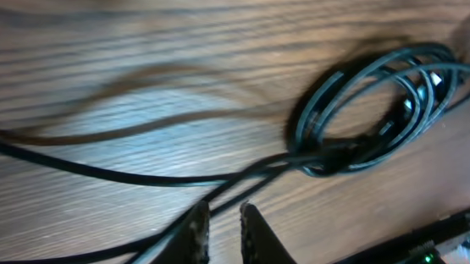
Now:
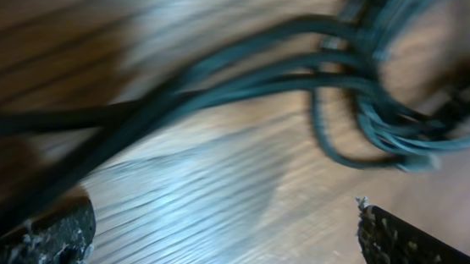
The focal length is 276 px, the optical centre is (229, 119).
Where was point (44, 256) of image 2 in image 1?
on the gripper
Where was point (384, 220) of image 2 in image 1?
on the gripper
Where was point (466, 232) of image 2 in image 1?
[397, 215]
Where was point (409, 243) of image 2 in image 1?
on the gripper
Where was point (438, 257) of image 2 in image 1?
on the gripper
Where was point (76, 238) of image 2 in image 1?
on the gripper
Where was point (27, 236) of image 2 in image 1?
on the gripper
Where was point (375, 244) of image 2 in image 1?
on the gripper
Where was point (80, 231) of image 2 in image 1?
on the gripper
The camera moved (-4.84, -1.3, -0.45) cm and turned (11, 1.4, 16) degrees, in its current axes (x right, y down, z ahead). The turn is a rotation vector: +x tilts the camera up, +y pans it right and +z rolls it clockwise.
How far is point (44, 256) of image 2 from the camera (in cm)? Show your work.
Same point in image 1: it moves with the camera, so can't triangulate
Depth ≈ 7.1 cm
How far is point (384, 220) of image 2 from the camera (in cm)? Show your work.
Same point in image 1: it moves with the camera, so can't triangulate
Depth ≈ 8.2 cm
